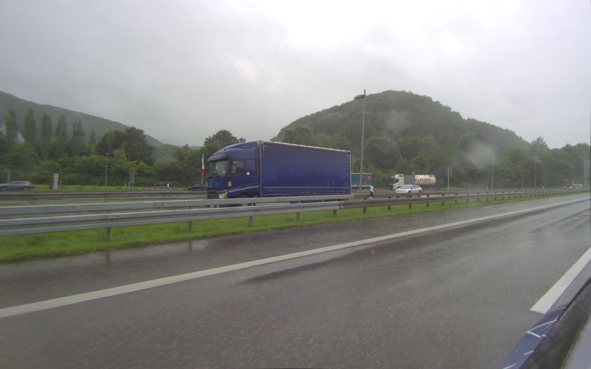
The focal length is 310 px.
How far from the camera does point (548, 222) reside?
11488 mm

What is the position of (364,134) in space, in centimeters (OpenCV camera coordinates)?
(476, -292, 1987)

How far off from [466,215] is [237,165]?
11518 mm

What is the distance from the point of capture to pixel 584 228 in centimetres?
974

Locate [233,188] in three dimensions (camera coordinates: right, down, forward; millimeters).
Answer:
(-3112, 370, 16431)

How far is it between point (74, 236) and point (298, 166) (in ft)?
42.6

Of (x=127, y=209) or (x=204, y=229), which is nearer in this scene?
(x=127, y=209)

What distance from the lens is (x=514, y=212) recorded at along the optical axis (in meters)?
15.4

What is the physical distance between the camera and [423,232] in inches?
356

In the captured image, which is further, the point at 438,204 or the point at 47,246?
the point at 438,204

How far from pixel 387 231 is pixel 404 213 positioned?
5.90 metres

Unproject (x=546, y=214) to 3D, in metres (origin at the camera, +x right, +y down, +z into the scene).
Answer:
(12.15, 1.54, 14.58)

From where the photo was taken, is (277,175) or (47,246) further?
(277,175)

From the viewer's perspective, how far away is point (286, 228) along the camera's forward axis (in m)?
9.73

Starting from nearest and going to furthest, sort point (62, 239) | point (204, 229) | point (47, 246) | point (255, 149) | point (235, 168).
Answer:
point (47, 246)
point (62, 239)
point (204, 229)
point (235, 168)
point (255, 149)

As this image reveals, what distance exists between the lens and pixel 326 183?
825 inches

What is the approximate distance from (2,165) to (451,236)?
105m

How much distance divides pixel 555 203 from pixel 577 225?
15.7m

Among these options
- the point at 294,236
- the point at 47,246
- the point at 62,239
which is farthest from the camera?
the point at 294,236

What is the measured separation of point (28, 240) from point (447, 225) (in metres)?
11.5

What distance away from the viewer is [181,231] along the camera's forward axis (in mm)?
8179

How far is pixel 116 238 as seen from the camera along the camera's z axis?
7.27m

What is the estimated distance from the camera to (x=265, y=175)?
1767 centimetres
